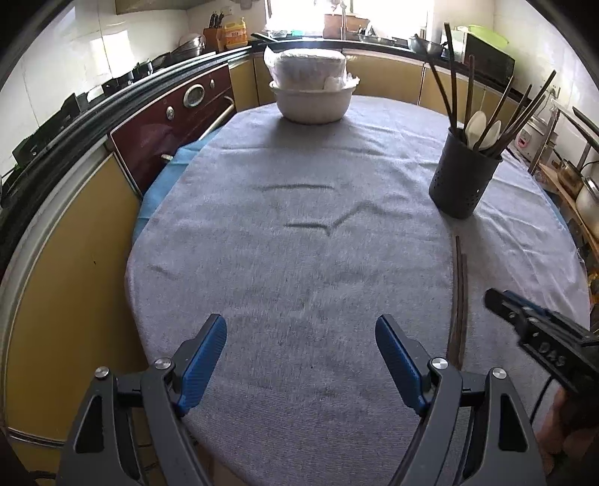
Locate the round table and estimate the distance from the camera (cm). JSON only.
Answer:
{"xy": [300, 243], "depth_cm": 23.8}

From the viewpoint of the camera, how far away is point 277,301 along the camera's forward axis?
0.203 meters

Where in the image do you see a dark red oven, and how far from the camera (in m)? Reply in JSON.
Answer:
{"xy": [180, 123], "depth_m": 0.395}

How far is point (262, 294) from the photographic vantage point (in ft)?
0.681

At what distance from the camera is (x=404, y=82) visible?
814 mm

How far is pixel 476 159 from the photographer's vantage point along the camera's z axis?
181mm

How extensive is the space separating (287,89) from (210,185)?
0.241 metres

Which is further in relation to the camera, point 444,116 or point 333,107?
point 444,116

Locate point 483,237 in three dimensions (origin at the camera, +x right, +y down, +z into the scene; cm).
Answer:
(24.4, -2.5, 23.3)

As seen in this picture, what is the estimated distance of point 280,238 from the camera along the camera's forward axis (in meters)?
0.243

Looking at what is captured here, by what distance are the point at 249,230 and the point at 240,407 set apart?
18.1cm

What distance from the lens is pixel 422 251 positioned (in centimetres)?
22.5

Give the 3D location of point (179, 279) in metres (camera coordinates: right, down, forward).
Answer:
(-0.125, 0.024, 0.219)

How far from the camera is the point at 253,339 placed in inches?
7.22

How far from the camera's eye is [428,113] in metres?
0.496

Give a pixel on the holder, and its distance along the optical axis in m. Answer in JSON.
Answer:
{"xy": [462, 183], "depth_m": 0.215}

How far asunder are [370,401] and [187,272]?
21.4cm

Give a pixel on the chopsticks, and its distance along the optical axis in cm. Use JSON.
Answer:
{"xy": [459, 299], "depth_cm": 18.9}

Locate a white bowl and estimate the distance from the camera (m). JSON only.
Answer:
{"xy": [311, 105], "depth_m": 0.366}

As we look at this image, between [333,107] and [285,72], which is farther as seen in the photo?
[333,107]

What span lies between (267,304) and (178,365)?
130 mm

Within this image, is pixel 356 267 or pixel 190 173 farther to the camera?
pixel 190 173
